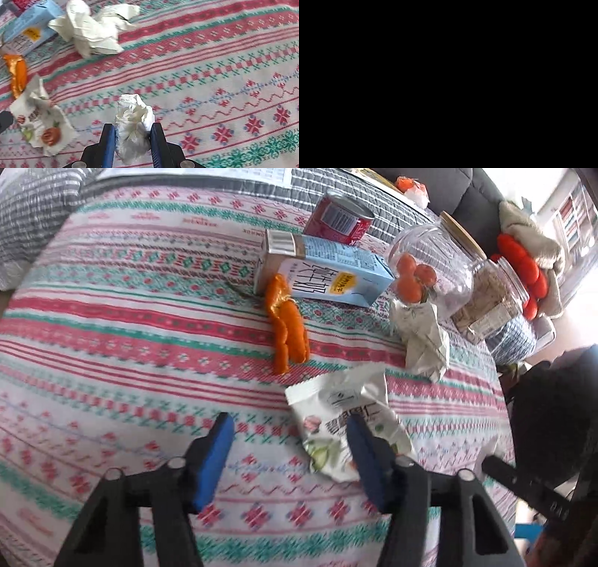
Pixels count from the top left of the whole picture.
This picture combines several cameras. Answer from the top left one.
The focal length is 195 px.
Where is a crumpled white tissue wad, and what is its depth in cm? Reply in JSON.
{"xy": [134, 126], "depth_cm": 11.7}
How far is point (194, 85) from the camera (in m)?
0.168
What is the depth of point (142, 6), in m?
0.229
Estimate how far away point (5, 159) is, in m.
0.215
